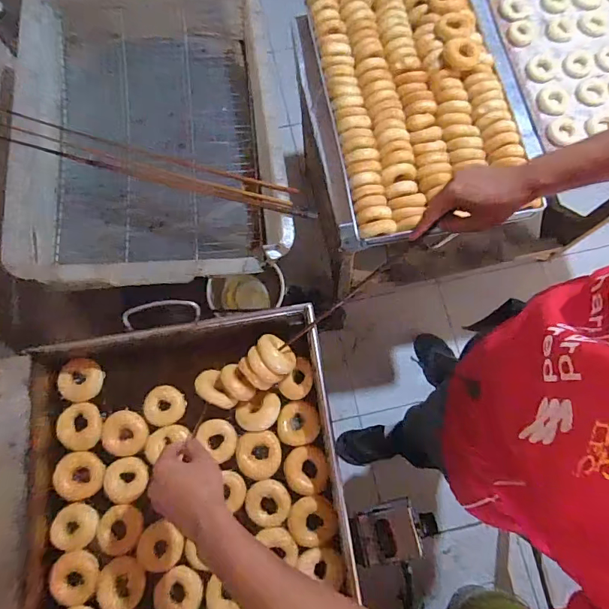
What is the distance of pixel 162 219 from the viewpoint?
87.1 cm

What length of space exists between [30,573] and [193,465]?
1.113 feet

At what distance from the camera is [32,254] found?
2.529 feet

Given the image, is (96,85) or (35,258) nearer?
(35,258)

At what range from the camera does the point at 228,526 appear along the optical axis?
509 mm

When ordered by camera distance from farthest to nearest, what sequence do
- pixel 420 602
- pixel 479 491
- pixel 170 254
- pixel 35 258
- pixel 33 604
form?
pixel 420 602
pixel 170 254
pixel 35 258
pixel 33 604
pixel 479 491

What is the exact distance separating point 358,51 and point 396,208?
0.379 m

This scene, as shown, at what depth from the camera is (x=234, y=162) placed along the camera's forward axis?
90.9cm

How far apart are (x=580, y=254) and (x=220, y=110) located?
1427 millimetres

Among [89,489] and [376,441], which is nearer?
[89,489]

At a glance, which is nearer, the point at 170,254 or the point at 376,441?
the point at 170,254

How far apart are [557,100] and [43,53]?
3.608 feet

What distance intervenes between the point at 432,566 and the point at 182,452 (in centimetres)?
111.7

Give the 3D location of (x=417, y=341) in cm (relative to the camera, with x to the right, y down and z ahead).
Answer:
(40.4, 12.8, 154.7)

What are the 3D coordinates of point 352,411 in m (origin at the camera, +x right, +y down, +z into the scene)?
(0.166, 0.360, 1.499)

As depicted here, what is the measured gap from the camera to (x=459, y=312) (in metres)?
1.602

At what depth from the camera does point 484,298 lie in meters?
1.598

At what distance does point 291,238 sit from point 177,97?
1.458 feet

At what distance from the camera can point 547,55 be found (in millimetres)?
933

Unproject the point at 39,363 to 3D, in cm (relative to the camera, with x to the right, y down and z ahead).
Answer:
(-43.5, 9.4, 72.8)

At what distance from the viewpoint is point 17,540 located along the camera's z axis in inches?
26.25

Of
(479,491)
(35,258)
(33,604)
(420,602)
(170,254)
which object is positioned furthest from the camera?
(420,602)

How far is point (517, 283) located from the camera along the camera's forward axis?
1.573 m
